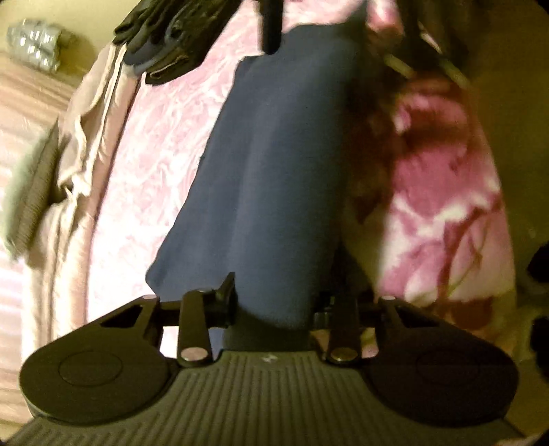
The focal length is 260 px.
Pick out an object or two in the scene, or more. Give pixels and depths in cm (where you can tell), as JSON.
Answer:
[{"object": "garment", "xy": [275, 178]}, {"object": "rose-patterned bed", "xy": [154, 165], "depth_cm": 40.8}, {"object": "rumpled sheet", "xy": [86, 137], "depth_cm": 53.8}, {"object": "floral bedding", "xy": [443, 192], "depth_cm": 14.4}]

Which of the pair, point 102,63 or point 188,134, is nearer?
point 188,134

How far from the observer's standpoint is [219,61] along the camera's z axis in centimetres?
38.6

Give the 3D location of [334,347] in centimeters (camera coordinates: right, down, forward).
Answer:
(1.8, 3.4, 6.5)

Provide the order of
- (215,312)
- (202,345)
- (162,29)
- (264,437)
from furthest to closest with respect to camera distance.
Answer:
(162,29)
(215,312)
(202,345)
(264,437)

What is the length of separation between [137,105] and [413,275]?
2.593ft

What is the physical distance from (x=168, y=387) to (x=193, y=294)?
5.4 centimetres

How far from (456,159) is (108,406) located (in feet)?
0.710

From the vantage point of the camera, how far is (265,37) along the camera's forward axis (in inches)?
4.50

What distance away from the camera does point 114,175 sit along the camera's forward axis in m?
0.555

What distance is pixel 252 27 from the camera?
1.188 ft

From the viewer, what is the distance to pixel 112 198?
20.42 inches

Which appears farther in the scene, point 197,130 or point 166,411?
point 197,130

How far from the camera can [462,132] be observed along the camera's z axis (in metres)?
0.142

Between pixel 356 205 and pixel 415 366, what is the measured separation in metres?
0.137

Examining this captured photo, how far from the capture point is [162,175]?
377mm

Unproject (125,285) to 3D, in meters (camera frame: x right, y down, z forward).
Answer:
(-0.247, 0.100, 0.374)

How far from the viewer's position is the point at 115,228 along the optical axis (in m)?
0.460
